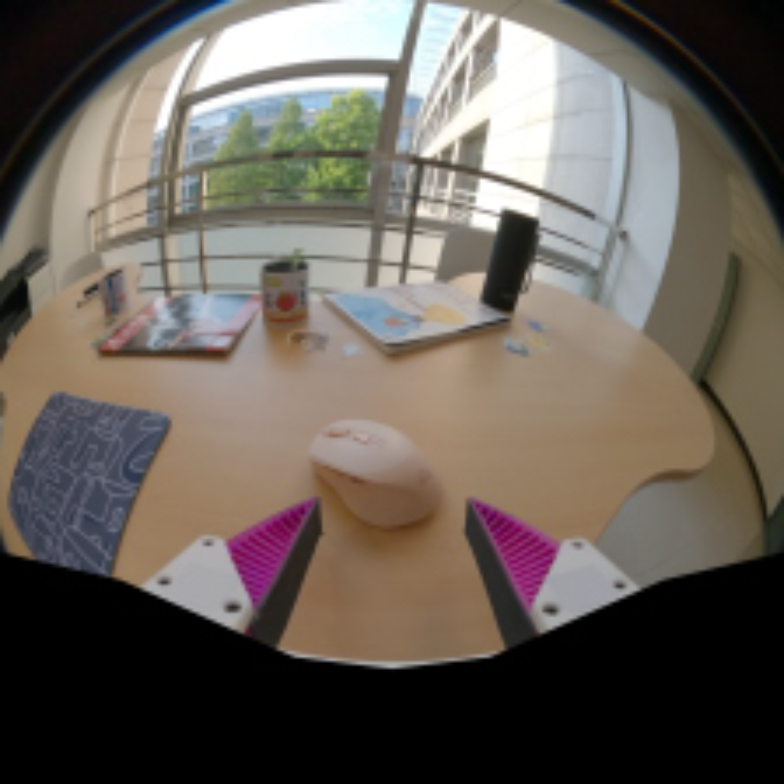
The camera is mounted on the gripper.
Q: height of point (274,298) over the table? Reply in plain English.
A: Relative to the table, the height of point (274,298) is 4.6 cm.
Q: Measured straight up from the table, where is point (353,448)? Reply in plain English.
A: Point (353,448) is 3.6 cm above the table.
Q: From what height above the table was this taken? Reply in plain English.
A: The lens's height over the table is 21.0 cm.
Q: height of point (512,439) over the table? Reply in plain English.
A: Measured up from the table, point (512,439) is at 0.0 cm.
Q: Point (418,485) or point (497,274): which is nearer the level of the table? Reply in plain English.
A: Of point (418,485) and point (497,274), point (418,485) is lower.
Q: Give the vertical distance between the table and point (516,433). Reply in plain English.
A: Relative to the table, the height of point (516,433) is 0.0 cm.
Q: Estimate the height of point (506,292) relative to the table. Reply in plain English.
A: Measured up from the table, point (506,292) is at 4.1 cm.
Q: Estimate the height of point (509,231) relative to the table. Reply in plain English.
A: Relative to the table, the height of point (509,231) is 16.7 cm.
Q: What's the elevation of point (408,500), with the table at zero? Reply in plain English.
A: Point (408,500) is 2.4 cm above the table.
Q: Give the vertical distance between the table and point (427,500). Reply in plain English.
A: Relative to the table, the height of point (427,500) is 1.8 cm.
